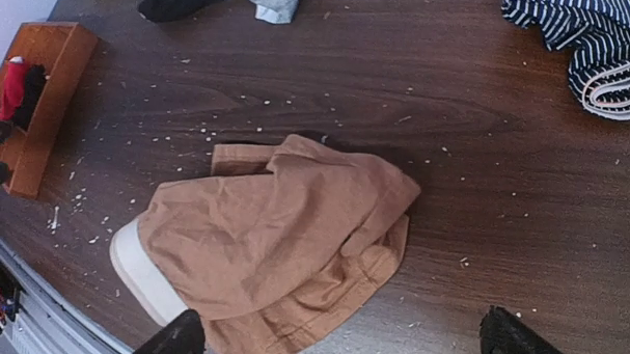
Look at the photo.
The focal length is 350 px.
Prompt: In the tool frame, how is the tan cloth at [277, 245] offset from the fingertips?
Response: 4.0 centimeters to the left / 6.0 centimeters down / 11.3 centimeters forward

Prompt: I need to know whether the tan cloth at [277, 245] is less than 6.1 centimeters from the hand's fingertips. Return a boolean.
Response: false

